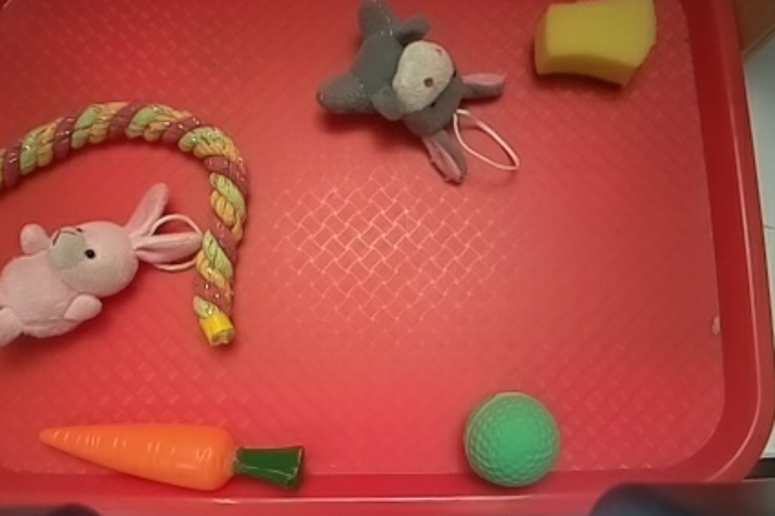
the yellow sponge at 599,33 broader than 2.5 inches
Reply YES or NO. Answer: NO
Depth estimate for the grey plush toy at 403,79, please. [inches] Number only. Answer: 11.0
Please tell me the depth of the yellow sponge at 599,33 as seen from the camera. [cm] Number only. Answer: 28.1
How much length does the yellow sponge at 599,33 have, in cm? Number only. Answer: 5.9
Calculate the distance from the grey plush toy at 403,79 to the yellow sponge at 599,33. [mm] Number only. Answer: 98
